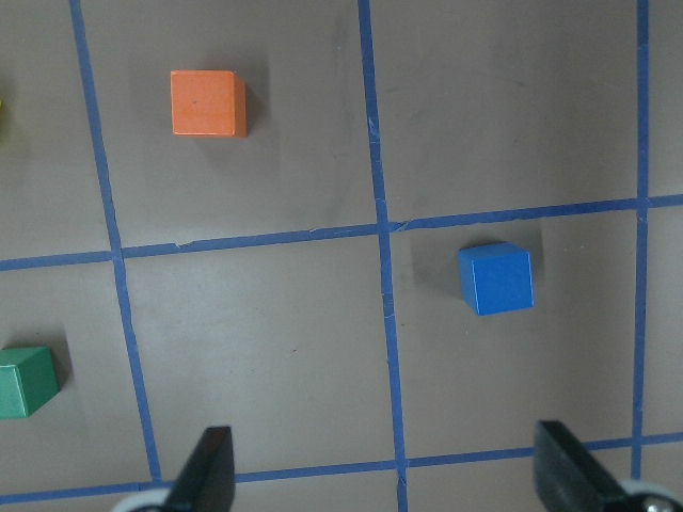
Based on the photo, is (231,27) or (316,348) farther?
(316,348)

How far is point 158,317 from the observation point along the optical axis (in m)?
0.467

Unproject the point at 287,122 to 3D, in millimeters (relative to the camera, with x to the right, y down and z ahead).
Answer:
(-49, -117, 435)

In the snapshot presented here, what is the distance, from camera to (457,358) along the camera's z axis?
18.75 inches

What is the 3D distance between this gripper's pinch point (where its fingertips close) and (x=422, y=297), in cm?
31.1

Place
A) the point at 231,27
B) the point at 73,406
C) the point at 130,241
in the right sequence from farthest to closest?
the point at 73,406 → the point at 130,241 → the point at 231,27

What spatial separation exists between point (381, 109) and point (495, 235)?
6.04 inches

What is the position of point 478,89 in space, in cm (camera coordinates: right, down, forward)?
(11.7, -14.5, 43.0)

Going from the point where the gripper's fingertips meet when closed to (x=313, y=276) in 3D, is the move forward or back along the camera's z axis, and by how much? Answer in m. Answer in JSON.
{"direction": "forward", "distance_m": 0.301}

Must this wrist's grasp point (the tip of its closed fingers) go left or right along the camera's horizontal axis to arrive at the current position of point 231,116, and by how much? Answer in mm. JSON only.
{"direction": "left", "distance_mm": 99}

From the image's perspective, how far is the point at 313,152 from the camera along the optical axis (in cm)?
44.0

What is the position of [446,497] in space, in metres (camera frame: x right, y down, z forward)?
(0.105, 0.246, 0.504)

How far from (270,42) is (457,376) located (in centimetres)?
34.9

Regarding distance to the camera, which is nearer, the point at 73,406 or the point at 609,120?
the point at 609,120

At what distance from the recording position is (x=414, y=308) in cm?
46.7

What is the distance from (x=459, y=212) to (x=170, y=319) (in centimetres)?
28.7

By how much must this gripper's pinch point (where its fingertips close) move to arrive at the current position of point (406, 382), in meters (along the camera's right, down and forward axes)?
(0.049, 0.065, 0.320)

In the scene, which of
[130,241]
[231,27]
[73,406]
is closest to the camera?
[231,27]

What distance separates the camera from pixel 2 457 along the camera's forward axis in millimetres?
494

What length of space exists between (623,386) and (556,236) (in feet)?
0.550

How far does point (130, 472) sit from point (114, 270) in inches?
8.16

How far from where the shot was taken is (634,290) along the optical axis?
464 mm

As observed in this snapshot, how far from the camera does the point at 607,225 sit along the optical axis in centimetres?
45.3

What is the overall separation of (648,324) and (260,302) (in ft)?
1.207

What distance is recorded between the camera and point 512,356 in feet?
1.562

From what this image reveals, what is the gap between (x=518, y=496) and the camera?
504mm
